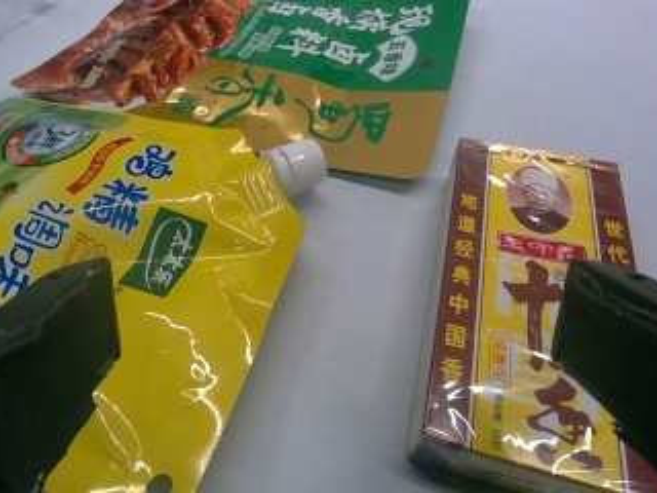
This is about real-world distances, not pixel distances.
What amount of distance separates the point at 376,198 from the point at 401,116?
0.05 m

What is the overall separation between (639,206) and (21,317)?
0.740ft

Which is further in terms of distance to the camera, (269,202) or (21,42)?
(21,42)

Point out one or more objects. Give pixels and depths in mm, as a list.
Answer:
- yellow-and-maroon spice box (520, 298): 140 mm
- snack pouch (323, 50): 250 mm

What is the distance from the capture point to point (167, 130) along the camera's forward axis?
0.632ft

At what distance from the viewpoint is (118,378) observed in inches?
5.09

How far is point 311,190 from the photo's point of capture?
0.20m

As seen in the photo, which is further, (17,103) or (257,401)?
(17,103)

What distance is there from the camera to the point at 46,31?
0.28 meters

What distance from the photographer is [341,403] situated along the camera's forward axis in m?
0.14

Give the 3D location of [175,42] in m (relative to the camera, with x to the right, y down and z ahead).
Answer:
(-0.089, -0.120, 0.254)

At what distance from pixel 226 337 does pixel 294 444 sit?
0.04 meters

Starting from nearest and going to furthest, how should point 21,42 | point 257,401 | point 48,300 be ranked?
1. point 48,300
2. point 257,401
3. point 21,42

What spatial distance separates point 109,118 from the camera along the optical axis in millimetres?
199

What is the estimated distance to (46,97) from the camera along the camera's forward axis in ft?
0.75

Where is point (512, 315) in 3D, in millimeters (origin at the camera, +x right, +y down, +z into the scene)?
(54, 20, 136)

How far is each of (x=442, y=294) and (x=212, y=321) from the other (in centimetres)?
7.3

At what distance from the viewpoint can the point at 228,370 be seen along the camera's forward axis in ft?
0.44
